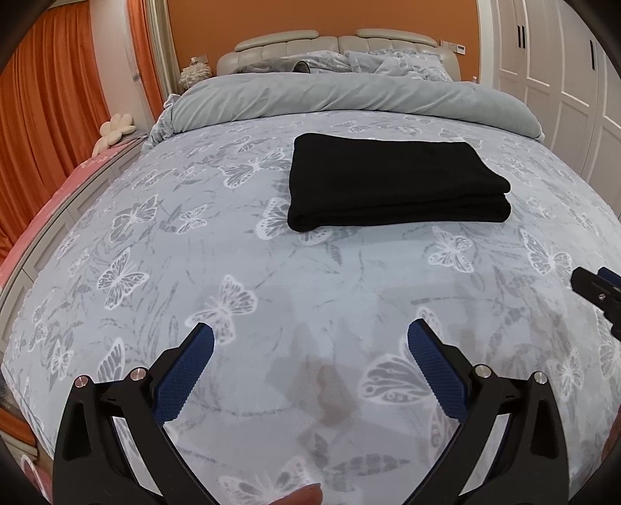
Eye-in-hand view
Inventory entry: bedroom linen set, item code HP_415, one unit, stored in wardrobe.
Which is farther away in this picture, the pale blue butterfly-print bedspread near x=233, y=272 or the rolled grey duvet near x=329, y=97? the rolled grey duvet
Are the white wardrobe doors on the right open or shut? The wardrobe doors are shut.
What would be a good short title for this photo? Black cloth on a butterfly-print bed
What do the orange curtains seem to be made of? They seem to be made of a smooth, slightly shiny fabric.
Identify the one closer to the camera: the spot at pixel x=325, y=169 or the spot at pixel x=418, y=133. the spot at pixel x=325, y=169
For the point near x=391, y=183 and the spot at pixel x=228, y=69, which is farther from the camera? the spot at pixel x=228, y=69
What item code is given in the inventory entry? HP_415
